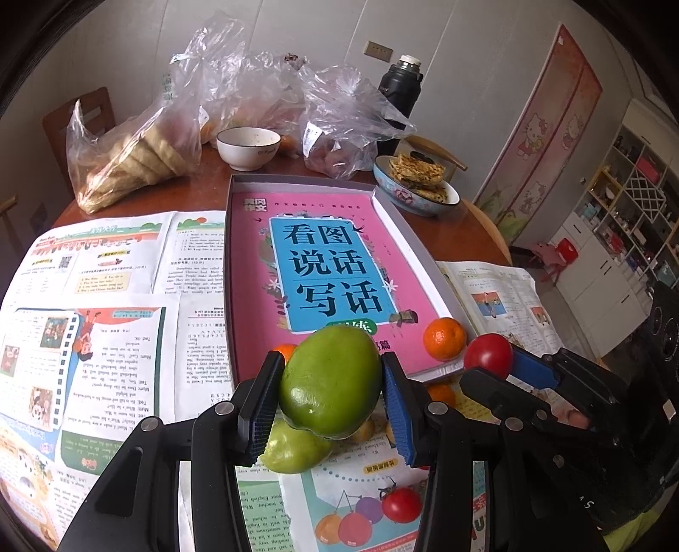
The horizontal direction the red tomato at (489, 351) must move in the image to reach the green fruit at (331, 382) is left.
The side of the image the orange at (444, 338) must move toward to reach the green fruit at (331, 382) is the left.
Compared with the green fruit at (331, 382), the orange at (444, 338) is, in distance from the camera, farther.
the depth move for the orange at (444, 338) to reach the red tomato at (489, 351), relative to the camera, is closer
